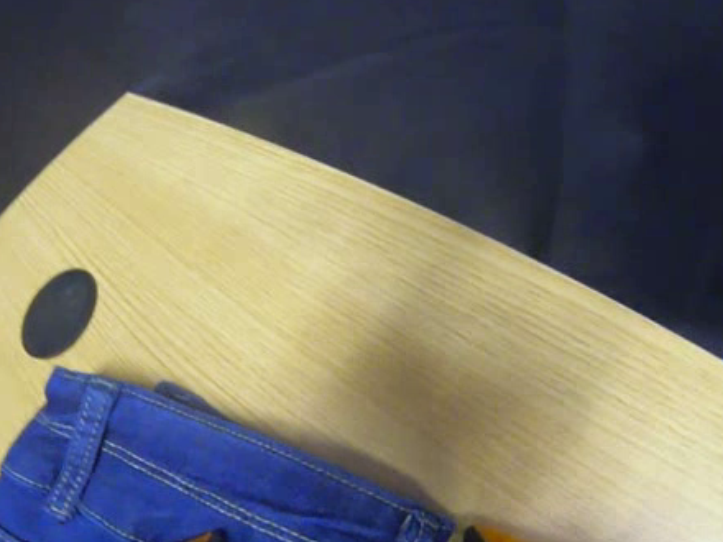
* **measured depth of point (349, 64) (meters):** 0.419
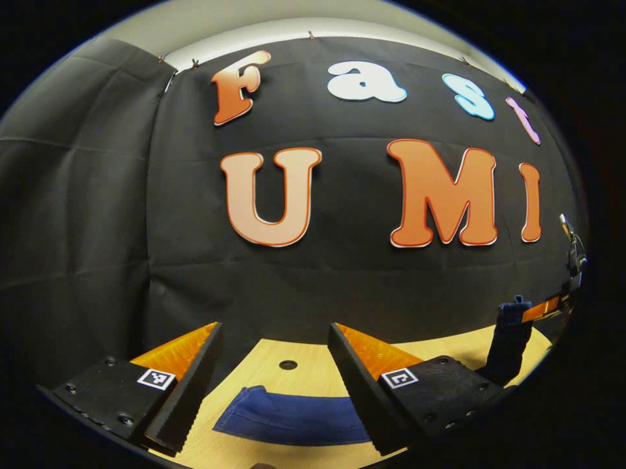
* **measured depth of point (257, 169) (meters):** 0.573
